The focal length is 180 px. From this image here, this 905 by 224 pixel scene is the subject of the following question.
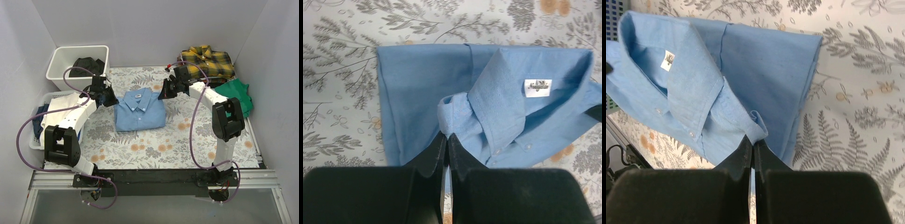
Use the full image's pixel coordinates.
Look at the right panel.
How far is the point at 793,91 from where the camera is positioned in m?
0.226

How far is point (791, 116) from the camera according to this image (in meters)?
0.232

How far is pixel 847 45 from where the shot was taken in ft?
0.617

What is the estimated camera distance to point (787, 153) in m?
0.244

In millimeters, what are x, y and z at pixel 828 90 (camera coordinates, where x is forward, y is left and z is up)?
(208, -82, 27)

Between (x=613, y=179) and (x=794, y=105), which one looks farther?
(x=613, y=179)

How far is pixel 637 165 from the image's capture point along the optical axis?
529 mm

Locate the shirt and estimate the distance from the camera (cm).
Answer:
(765, 60), 23.9 cm

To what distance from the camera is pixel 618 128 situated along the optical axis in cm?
59.2

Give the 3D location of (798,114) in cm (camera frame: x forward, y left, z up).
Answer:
(23.1, -5.3, -0.1)

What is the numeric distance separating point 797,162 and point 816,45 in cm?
14.8

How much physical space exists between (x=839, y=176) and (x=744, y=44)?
245mm

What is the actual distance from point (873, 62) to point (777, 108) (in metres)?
0.116

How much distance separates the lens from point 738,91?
265 millimetres

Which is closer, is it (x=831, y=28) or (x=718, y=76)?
(x=718, y=76)

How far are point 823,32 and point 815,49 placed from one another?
1.9cm

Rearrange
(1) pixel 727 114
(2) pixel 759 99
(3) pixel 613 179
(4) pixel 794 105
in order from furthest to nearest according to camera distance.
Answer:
(3) pixel 613 179 → (2) pixel 759 99 → (4) pixel 794 105 → (1) pixel 727 114

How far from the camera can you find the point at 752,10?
24.0cm
